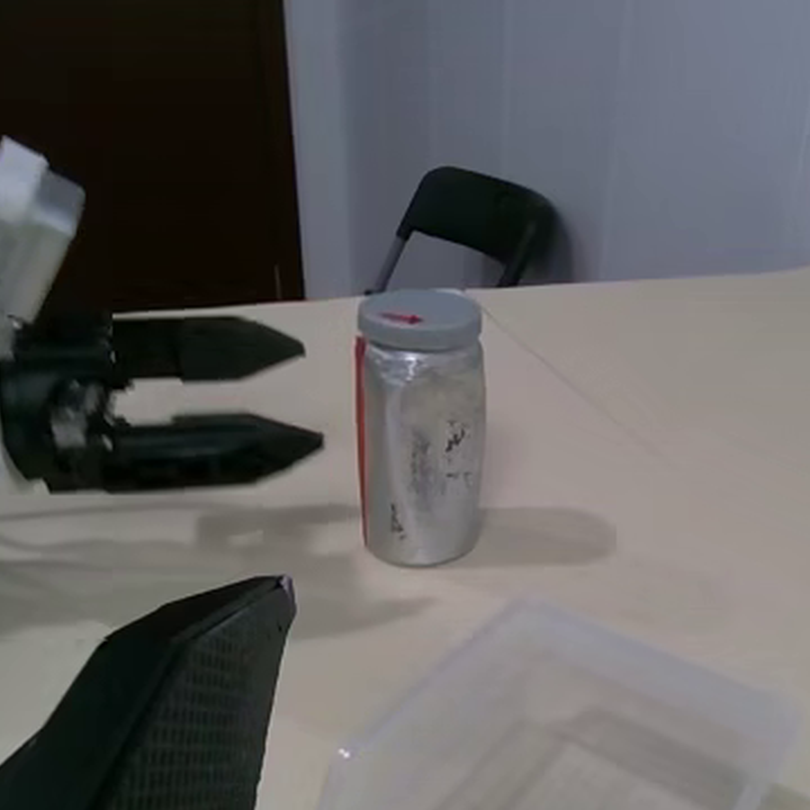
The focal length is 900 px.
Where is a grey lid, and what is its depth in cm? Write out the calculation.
Pixel: (397, 318)
Endpoints: (358, 320), (480, 320)
Apparent size = 480 - 358 = 122 px
Actual size ~ 4.8 cm
Depth = focal length * actual size / apparent size = 900 * 4.8 / 122 = 35.4 cm
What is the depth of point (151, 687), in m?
0.070
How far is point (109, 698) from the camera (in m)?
0.069
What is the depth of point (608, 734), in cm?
31.9
